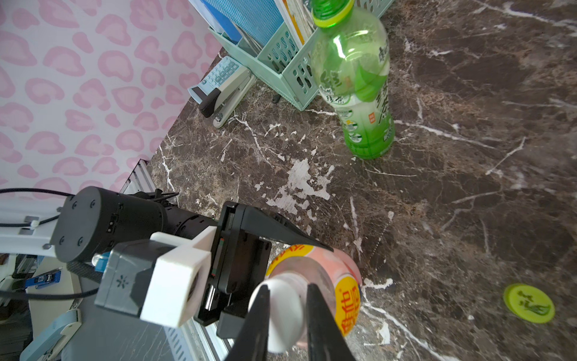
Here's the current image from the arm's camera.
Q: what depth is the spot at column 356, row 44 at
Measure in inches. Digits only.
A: 6.1
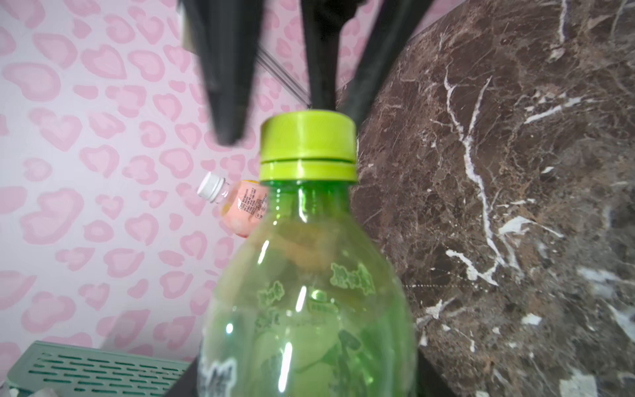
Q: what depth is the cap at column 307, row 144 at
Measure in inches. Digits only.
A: 2.2
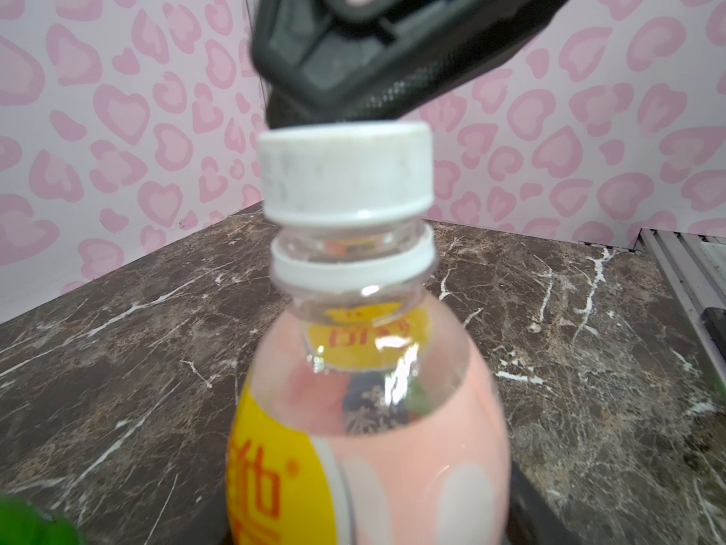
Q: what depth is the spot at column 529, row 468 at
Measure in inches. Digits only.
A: 8.2
